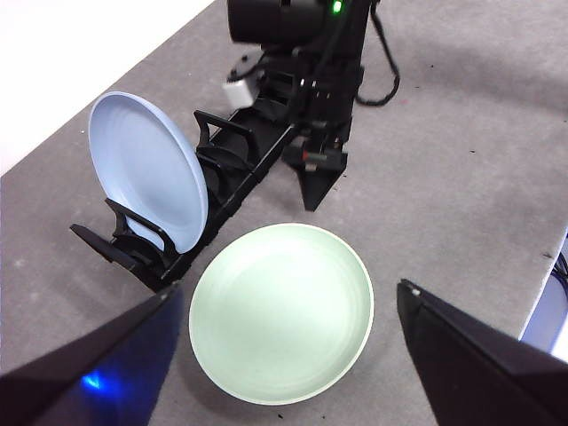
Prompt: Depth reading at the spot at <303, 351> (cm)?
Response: about 41.9 cm

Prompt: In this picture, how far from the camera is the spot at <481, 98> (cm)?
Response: about 56.4 cm

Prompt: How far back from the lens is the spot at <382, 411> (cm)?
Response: about 37.4 cm

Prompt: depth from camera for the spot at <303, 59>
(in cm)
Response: about 36.6 cm

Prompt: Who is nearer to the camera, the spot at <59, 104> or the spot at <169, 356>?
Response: the spot at <169, 356>

